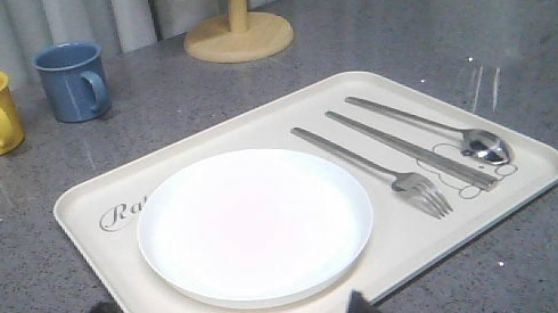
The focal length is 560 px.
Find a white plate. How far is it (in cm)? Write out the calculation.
Location: (252, 228)
Endpoints: (139, 228), (370, 228)
Size in the image = 370 - 139 = 231 px
True size ≈ 17.9 cm
Distance from the camera = focal length × true size / size in the image = 560 × 17.9 / 231 = 43.4 cm
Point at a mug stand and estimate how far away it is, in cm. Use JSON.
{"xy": [244, 35], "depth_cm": 76.5}
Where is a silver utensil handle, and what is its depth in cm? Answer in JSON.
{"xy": [446, 165], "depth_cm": 49.3}
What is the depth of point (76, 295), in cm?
41.9
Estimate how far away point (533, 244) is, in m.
0.411
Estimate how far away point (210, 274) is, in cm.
41.4
